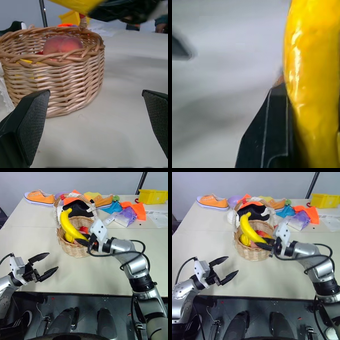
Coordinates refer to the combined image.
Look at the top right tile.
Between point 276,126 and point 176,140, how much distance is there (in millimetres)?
213

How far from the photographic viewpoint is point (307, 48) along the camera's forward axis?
0.069 m

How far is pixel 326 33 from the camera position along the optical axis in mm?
69

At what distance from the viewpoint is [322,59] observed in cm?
6.9

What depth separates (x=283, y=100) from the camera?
0.071 m

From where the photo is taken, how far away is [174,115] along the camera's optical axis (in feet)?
0.902

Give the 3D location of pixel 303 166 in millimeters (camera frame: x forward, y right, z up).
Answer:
(68, 15, -25)

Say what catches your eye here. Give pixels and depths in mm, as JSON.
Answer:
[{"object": "banana", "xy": [318, 57], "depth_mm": 69}]

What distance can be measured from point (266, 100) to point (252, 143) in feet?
0.052

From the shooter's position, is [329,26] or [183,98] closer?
[329,26]

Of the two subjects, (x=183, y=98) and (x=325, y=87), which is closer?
(x=325, y=87)

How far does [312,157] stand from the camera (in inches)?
2.62

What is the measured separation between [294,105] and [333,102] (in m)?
0.012

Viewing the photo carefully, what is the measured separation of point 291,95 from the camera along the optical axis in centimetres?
7.1

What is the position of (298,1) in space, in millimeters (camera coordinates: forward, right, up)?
(75, 14, 28)

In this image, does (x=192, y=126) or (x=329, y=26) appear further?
(x=192, y=126)

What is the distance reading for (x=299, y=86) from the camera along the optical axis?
2.72 inches
